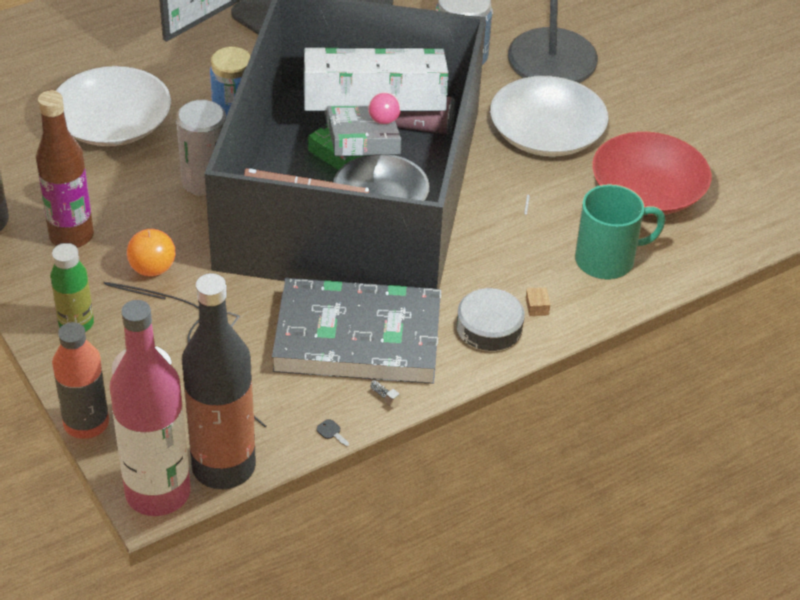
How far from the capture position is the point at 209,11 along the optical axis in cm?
236.5

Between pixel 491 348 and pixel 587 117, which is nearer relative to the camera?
pixel 491 348

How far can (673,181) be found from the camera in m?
2.288

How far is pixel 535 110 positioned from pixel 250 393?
0.781m

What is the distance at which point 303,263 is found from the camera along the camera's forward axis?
6.895ft

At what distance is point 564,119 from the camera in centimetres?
237.7

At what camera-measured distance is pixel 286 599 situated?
9.479 ft

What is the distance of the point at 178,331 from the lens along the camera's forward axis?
6.771 feet

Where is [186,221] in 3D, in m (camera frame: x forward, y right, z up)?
(2.206, -0.289, 0.106)

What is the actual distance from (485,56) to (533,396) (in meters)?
0.976

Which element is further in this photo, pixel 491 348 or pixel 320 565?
pixel 320 565

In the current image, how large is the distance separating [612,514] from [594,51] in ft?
3.189

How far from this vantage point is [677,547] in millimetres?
2996

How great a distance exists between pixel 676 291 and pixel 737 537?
3.338ft

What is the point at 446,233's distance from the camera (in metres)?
2.109

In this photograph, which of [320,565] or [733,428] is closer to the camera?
[320,565]

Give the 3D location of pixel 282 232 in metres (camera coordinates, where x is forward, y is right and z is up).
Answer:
(2.068, -0.149, 0.086)

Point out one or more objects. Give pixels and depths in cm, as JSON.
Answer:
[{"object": "bottle", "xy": [71, 288], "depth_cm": 199.5}, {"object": "block", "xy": [537, 301], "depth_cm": 209.3}]
